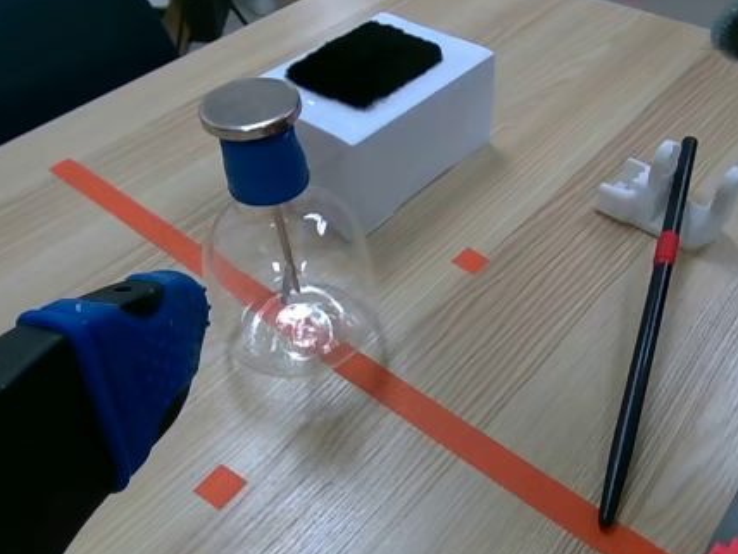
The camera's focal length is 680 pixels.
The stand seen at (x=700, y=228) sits 44.1 centimetres from the camera.
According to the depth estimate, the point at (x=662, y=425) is 35.7 centimetres from the camera.
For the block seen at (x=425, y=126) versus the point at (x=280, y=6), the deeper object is the point at (x=280, y=6).
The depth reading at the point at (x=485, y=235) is 47.7 centimetres.
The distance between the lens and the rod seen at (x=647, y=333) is 37.8 centimetres.
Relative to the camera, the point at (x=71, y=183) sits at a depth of 54.8 centimetres.
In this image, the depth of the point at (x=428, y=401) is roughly 38.0 centimetres.
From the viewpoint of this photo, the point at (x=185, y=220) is 50.9 centimetres away.
